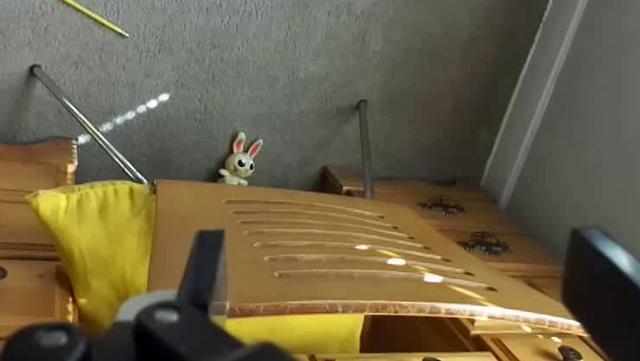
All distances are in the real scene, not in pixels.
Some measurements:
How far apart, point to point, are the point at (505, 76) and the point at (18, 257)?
101.5 centimetres.
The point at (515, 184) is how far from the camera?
137.9 centimetres.
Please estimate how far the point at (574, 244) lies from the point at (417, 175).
124.3 centimetres.
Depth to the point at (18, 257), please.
76.9 centimetres.
